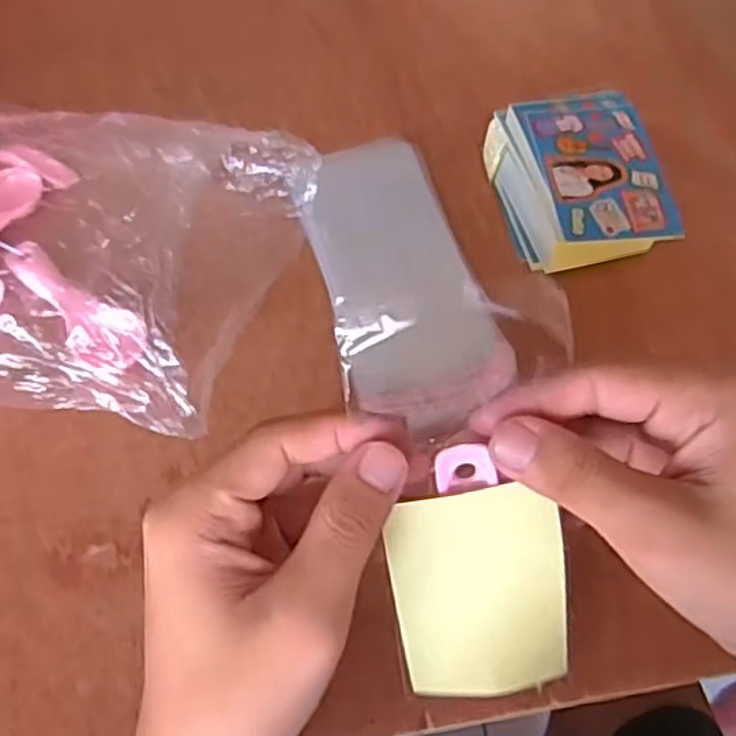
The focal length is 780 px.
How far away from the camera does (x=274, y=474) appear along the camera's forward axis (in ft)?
0.81

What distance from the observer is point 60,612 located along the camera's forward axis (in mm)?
345

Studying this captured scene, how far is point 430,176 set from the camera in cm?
48.4

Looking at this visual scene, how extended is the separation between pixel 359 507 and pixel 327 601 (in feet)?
0.10

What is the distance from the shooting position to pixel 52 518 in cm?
37.0

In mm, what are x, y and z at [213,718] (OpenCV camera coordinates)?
(-45, 102, 231)

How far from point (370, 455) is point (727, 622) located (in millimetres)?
118

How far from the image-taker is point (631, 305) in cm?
43.2

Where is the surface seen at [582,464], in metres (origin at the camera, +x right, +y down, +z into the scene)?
(0.067, 0.030, 0.246)

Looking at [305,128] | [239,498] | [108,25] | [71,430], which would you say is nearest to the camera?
[239,498]

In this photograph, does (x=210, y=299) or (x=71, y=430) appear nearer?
(x=71, y=430)

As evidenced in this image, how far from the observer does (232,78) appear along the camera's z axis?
543mm

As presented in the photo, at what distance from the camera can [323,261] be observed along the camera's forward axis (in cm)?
44.9

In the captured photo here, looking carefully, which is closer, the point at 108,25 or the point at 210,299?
the point at 210,299

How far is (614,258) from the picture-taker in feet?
1.45

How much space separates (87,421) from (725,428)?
291 millimetres

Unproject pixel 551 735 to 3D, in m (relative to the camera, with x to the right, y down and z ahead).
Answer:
(0.175, 0.351, 0.761)

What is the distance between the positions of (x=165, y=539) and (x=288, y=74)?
0.40 m

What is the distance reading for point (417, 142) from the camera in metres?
0.51

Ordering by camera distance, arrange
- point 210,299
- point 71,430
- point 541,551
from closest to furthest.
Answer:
1. point 541,551
2. point 71,430
3. point 210,299

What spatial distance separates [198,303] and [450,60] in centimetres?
26.4

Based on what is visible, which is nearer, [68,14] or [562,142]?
[562,142]

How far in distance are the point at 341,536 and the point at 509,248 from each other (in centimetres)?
26.2
